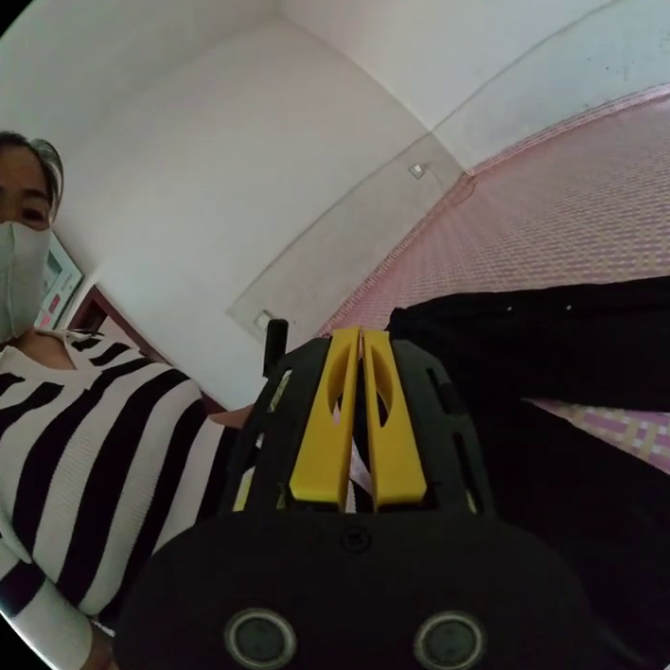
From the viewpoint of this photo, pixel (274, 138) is 1.17 m away.
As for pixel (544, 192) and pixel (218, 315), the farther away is pixel (218, 315).
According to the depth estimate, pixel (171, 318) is 1.30 m from the camera.
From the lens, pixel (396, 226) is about 1.36 m away.
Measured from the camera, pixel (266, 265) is 1.33 m away.
